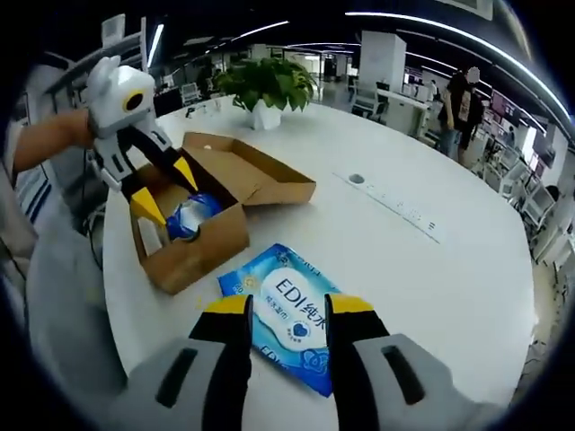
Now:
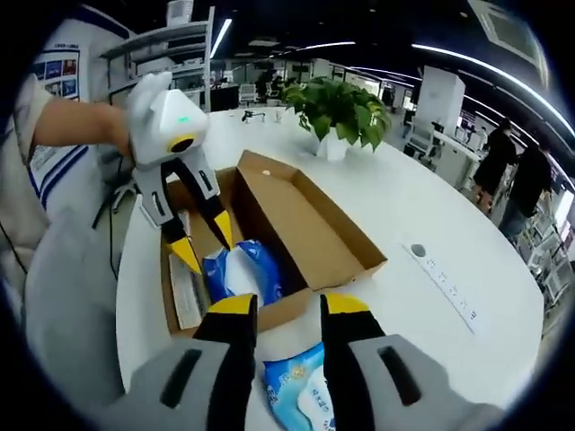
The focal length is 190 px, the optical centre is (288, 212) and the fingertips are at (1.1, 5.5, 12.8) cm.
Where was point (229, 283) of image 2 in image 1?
[184, 223]
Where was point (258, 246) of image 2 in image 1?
[205, 196]
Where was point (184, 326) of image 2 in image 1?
[149, 253]
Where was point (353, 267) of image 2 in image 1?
[286, 193]
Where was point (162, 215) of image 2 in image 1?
[121, 172]
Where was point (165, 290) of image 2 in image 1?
[136, 238]
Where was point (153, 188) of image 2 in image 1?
[112, 151]
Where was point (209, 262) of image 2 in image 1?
[170, 218]
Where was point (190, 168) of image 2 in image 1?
[143, 130]
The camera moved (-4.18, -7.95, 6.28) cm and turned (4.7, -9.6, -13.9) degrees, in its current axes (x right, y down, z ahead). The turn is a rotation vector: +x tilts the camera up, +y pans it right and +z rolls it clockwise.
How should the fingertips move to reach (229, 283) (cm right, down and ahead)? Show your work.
Match in image 1: (184, 223)
Lens distortion: too large to triangulate
Estimated depth: about 21.0 cm
Right of the camera: about -7.1 cm
Down from the camera: about 8.6 cm
From the fingertips = (right, down, depth) - fingertips = (-7.1, 8.6, 21.0) - (1.1, 5.5, 12.8) = (-8.2, 3.1, 8.2) cm
Between the fingers? no
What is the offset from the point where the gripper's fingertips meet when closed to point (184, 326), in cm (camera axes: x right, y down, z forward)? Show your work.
Match in image 1: (149, 253)
Lens distortion: too large to triangulate
Estimated depth: about 15.1 cm
Right of the camera: about -10.9 cm
Down from the camera: about 12.1 cm
From the fingertips = (right, down, depth) - fingertips = (-10.9, 12.1, 15.1) - (1.1, 5.5, 12.8) = (-12.0, 6.6, 2.3) cm
Between the fingers? no
